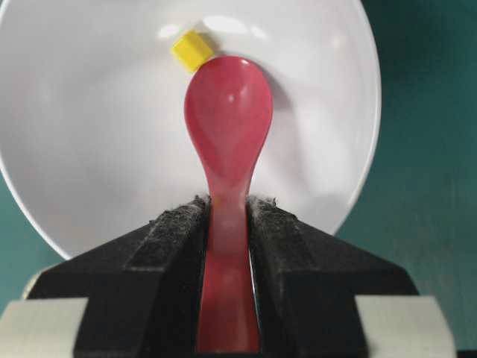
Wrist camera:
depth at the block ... 21 cm
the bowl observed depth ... 22 cm
